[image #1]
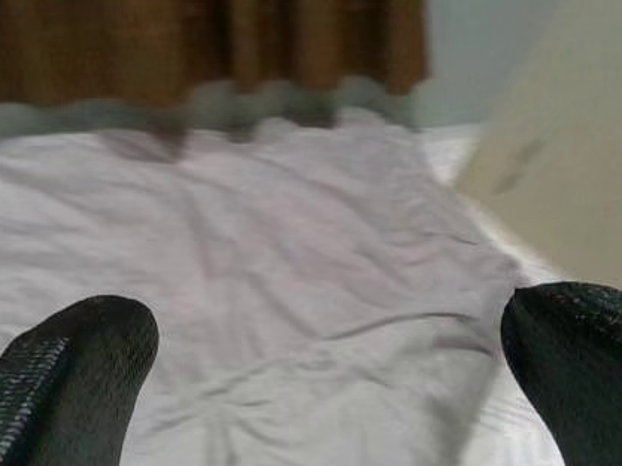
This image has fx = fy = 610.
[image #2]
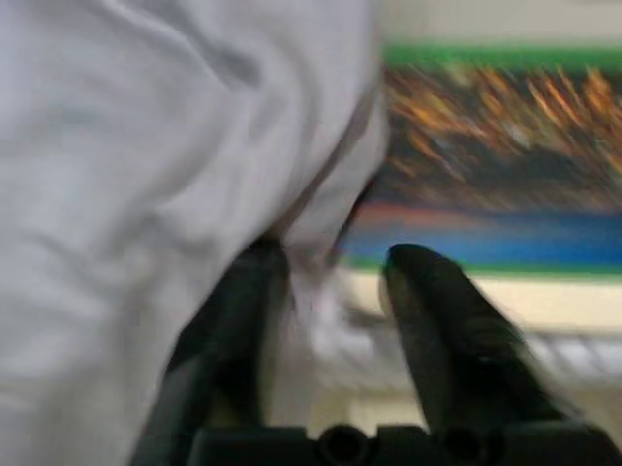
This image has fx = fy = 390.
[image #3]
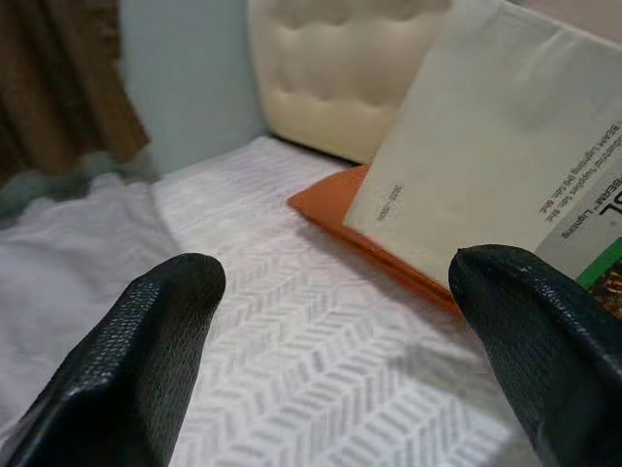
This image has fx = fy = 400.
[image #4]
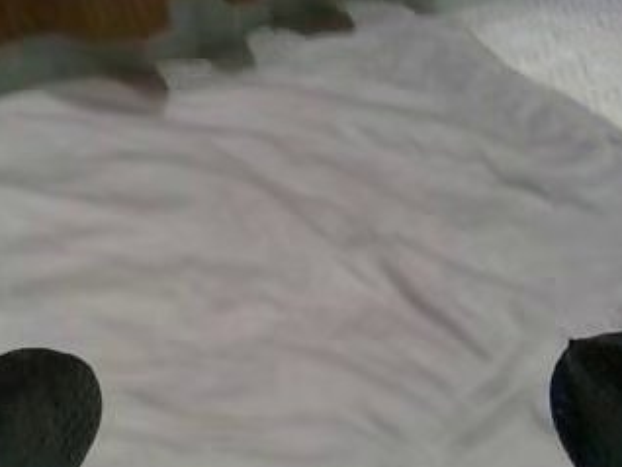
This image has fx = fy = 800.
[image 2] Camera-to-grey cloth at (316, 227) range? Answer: Roughly 4.7 inches.
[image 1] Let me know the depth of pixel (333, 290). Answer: 25.9 inches or so.
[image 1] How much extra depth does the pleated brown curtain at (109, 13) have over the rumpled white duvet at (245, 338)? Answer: Around 13.0 inches, I think.
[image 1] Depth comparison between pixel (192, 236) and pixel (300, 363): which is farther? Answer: The farther one is pixel (192, 236).
